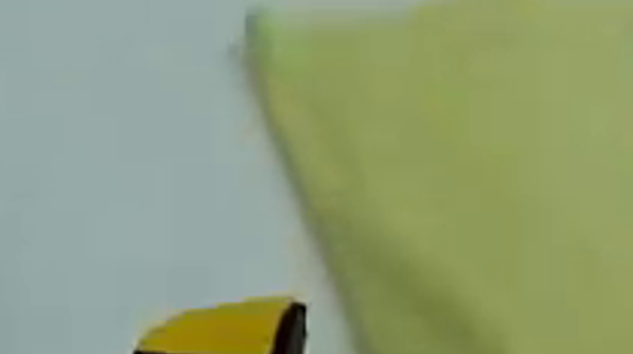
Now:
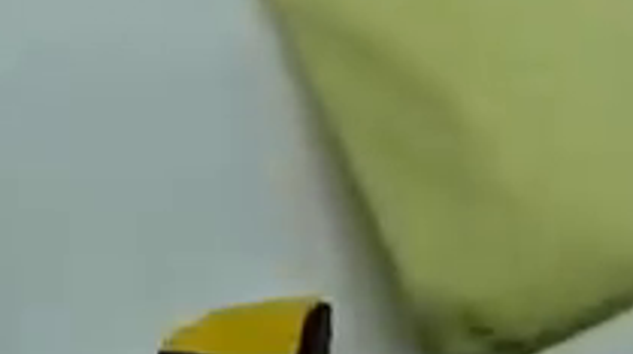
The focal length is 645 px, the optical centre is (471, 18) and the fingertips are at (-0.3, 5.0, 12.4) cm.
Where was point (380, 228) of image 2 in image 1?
out of view
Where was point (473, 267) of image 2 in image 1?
out of view
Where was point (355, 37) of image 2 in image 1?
[398, 255]
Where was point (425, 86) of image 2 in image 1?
[467, 315]
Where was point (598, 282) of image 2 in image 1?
out of view
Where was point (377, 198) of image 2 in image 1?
out of view
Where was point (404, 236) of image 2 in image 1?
out of view
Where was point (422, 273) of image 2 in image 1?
out of view
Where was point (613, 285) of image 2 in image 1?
out of view
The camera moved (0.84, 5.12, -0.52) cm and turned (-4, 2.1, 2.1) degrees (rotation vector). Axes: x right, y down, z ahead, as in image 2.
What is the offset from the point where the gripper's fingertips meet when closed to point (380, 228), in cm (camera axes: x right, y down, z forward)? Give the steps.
Same point in image 1: out of view, so can't triangulate
Depth ≈ 14.0 cm
Right of the camera ≈ -2.1 cm
Down from the camera ≈ 4.8 cm
Offset = (right, down, depth) - fingertips = (-2.1, 4.8, 14.0) - (-0.3, 5.0, 12.4) = (-1.8, -0.2, 1.6) cm
Between the fingers? no
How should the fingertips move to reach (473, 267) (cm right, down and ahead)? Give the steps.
Same point in image 1: out of view, so can't triangulate
Depth ≈ 13.9 cm
Right of the camera ≈ 0.1 cm
Down from the camera ≈ 5.7 cm
Offset = (right, down, depth) - fingertips = (0.1, 5.7, 13.9) - (-0.3, 5.0, 12.4) = (0.4, 0.7, 1.5) cm
Between the fingers? maybe
